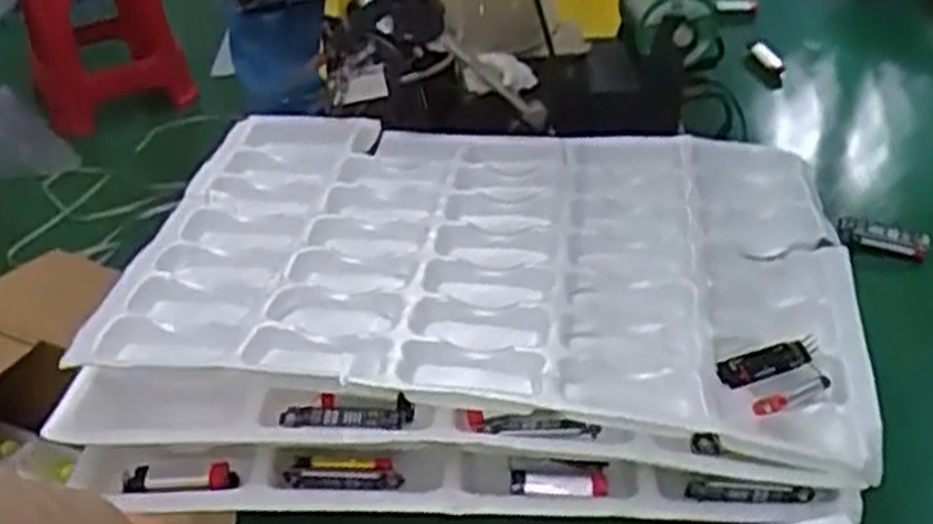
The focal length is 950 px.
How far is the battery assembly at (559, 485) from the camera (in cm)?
54.8
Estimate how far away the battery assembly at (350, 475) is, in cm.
54.9
